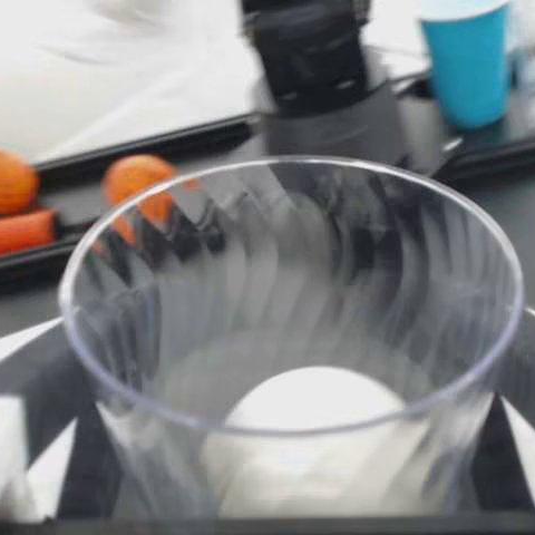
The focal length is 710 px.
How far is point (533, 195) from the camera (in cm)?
56.3
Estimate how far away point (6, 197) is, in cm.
72.3
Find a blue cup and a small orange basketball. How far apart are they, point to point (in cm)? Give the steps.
Blue cup: at (465, 30), depth ~ 59.6 cm
Small orange basketball: at (0, 183), depth ~ 71.6 cm
Offset across the image ~ 45.5 cm
Depth offset = 71.6 - 59.6 = 12.0 cm
Distance = sqrt(offset across the image**2 + depth offset**2) = sqrt(45.5**2 + 12.0**2) = 47.1 cm
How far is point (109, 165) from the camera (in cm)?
76.8
